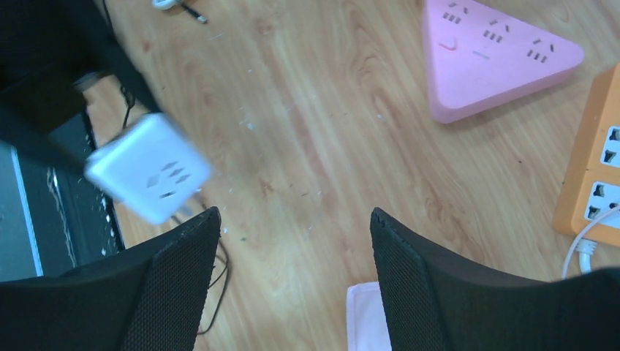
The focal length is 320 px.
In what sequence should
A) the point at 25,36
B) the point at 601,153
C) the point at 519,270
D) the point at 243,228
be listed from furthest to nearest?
the point at 243,228 > the point at 519,270 > the point at 601,153 > the point at 25,36

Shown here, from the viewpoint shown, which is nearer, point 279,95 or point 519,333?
point 519,333

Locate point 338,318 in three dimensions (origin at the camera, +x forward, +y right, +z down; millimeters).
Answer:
(327, 33, 151)

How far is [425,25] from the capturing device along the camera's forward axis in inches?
12.54

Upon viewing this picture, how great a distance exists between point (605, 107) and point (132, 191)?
1.247ft

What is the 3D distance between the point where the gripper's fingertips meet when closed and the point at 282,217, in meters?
0.208

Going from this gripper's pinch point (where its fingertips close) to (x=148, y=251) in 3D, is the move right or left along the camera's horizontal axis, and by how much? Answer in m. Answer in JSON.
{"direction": "left", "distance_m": 0.040}

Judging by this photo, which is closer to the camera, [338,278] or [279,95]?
[338,278]

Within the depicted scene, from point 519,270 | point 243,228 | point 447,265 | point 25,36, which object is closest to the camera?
point 447,265

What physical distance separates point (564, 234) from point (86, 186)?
1.818 feet

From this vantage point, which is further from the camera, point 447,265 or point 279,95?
point 279,95

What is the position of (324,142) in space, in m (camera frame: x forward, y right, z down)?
(0.353, 0.019, -0.035)

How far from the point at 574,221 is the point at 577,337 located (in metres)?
0.296

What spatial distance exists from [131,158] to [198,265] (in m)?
0.110

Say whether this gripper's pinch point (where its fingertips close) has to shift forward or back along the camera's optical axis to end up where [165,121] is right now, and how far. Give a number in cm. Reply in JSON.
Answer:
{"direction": "forward", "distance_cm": 5.6}

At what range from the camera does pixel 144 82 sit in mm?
215

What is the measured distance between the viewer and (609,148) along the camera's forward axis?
26.4 centimetres

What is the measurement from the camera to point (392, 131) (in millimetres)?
337

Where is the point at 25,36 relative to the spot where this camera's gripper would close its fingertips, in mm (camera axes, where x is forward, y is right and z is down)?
(29, -155, -98)

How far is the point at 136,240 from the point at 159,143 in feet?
0.812

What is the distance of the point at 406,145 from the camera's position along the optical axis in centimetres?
33.2

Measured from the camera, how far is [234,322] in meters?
0.352

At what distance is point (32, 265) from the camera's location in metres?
0.423

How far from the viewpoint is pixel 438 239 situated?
31.4cm

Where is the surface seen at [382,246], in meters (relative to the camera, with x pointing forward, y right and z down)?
(0.126, 0.030, 0.029)

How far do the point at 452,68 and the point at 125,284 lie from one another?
1.002 ft

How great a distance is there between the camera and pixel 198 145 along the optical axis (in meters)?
0.389
